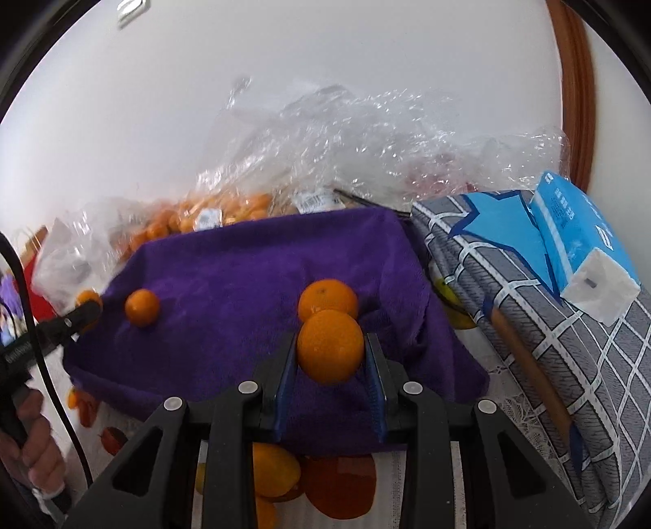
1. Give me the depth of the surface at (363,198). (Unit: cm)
approximately 27.8 cm
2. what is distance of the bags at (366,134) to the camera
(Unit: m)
approximately 0.306 m
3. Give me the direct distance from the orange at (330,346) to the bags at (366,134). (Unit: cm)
approximately 30.8 cm
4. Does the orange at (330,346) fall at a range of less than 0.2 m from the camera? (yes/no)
yes
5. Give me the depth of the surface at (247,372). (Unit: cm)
approximately 16.0 cm
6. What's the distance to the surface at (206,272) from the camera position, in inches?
approximately 10.2 in
